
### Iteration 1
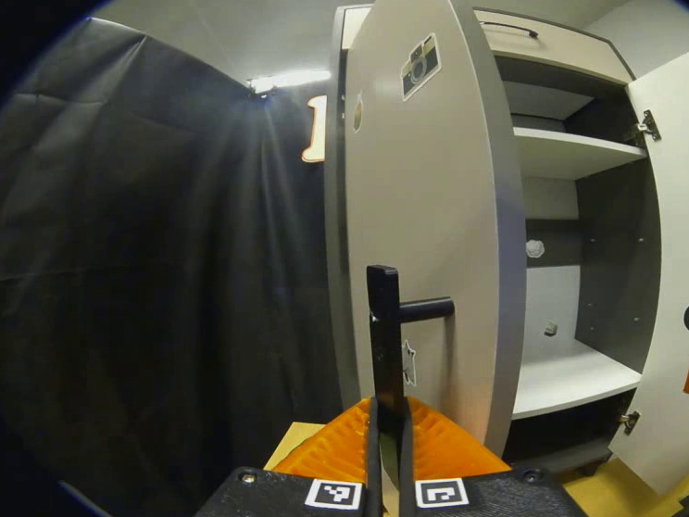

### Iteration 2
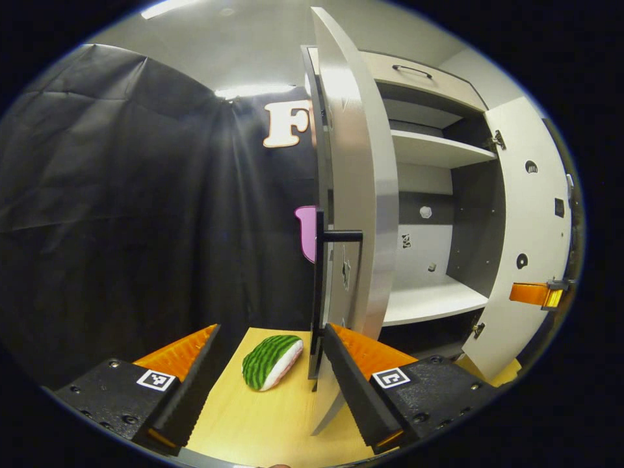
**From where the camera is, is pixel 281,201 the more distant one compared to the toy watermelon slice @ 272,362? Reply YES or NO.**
YES

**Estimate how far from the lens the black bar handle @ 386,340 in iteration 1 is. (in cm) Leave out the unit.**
10.5

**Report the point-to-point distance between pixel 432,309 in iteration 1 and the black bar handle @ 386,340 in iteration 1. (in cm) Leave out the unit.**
2.8

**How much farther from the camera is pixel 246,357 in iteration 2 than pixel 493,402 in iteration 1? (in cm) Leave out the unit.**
49.3

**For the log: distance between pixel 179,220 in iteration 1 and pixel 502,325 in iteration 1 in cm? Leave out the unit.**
75.5

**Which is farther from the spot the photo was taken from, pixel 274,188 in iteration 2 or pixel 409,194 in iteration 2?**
pixel 274,188 in iteration 2

